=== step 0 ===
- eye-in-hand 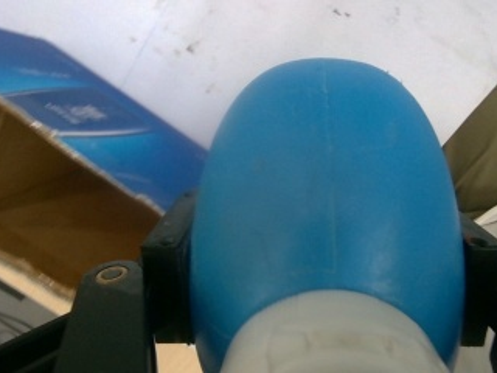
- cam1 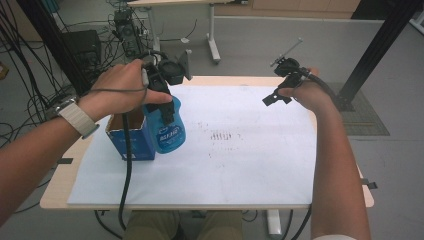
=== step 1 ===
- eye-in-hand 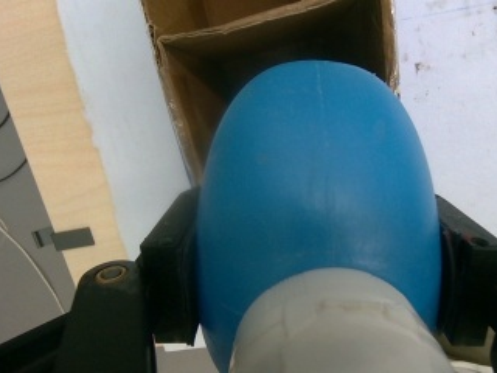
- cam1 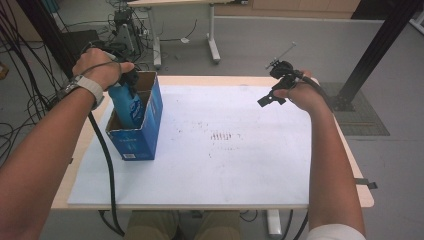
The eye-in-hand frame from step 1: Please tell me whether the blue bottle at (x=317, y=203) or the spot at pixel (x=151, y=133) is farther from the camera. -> spot at pixel (x=151, y=133)
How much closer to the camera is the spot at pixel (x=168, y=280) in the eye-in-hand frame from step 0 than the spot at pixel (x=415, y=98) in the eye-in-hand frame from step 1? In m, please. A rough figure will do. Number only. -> 0.22
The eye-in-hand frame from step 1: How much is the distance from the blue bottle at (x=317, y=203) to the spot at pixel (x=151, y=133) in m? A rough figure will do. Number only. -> 0.29
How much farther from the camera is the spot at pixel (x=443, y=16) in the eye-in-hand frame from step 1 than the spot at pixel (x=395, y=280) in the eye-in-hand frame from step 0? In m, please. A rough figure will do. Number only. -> 0.21
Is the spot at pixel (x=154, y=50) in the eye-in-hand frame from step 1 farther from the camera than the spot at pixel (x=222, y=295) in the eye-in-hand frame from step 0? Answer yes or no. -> Yes
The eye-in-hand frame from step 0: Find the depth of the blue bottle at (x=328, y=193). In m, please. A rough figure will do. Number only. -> 0.07
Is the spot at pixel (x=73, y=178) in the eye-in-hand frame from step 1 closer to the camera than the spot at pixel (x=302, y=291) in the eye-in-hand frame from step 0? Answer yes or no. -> No
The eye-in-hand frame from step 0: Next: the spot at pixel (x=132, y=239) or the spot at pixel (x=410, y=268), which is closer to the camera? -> spot at pixel (x=410, y=268)
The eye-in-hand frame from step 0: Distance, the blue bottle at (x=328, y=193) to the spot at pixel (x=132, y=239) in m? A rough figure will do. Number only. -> 0.29
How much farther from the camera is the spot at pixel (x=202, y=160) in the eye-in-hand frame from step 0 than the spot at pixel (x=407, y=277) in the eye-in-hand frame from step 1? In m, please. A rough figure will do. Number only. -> 0.26
